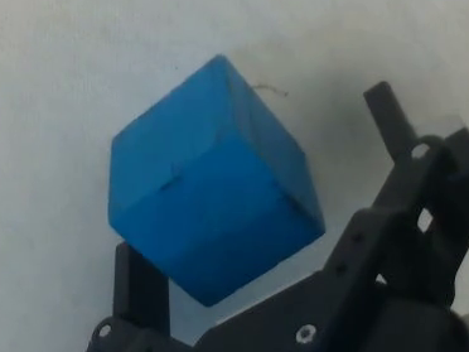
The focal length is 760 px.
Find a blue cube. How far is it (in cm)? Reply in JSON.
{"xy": [214, 179], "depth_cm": 22.6}
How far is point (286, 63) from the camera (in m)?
0.257
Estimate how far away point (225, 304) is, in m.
0.327
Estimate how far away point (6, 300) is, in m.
0.321
